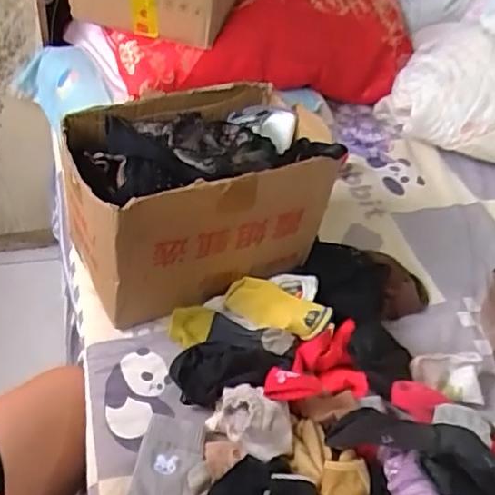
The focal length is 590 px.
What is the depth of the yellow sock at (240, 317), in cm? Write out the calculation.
Opposite edges: (171, 315), (331, 310)
Physical size ≈ 20.9 cm
Size in the image = √((331 − 171)² + (315 − 310)²) = 160 px
Distance from the camera = focal length × physical size ÷ size in the image = 590 × 20.9 ÷ 160 = 77.1 cm
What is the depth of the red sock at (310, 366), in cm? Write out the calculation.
Opposite edges: (264, 384), (369, 384)
Physical size ≈ 12.5 cm
Size in the image = 369 − 264 = 105 px
Distance from the camera = focal length × physical size ÷ size in the image = 590 × 12.5 ÷ 105 = 70.2 cm
